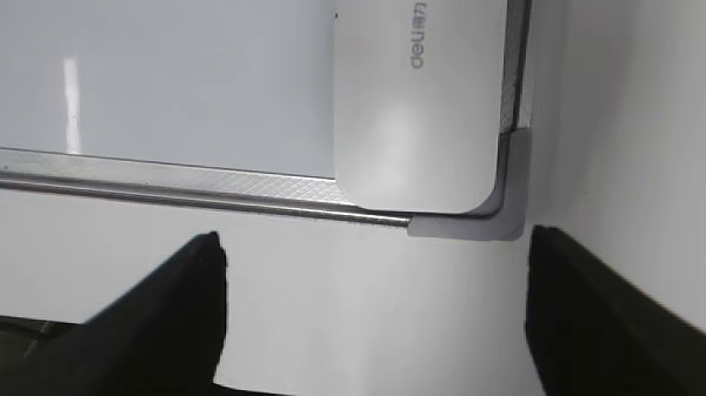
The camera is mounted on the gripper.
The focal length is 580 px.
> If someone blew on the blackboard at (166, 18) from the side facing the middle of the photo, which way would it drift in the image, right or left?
left
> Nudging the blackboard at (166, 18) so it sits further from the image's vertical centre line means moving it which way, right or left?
left
